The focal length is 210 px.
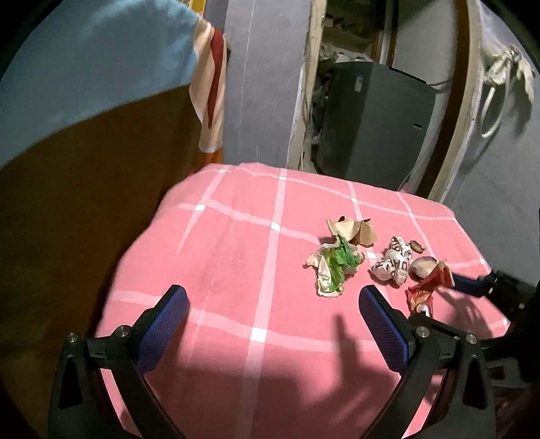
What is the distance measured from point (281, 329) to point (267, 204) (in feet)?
0.426

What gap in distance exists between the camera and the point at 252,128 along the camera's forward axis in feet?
1.888

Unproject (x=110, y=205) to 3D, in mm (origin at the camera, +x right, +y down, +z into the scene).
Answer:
(-128, -18, 128)

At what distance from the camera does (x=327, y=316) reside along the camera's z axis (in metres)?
0.136

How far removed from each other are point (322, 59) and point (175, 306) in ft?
6.012

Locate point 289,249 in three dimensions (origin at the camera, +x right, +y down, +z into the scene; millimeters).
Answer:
(15, 19, 179)

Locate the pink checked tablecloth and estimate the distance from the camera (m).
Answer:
[236,243], 0.166 m

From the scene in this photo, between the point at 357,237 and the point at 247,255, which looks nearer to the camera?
the point at 247,255

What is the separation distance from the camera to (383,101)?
0.784m

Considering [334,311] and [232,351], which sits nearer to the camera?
[232,351]

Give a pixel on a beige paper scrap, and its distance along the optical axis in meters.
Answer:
[354,230], 0.183 meters

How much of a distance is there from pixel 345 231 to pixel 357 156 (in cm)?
98.1

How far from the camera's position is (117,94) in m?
0.095

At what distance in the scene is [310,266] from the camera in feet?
0.557

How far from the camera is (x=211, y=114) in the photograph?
0.379 m

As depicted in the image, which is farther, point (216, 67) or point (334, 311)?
point (216, 67)

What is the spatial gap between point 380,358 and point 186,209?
207 millimetres

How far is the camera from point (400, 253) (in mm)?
176

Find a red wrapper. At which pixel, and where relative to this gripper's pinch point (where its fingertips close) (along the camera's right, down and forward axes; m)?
[427, 287], offset (0.148, 0.022, 0.019)

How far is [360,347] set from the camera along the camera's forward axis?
11.8 cm
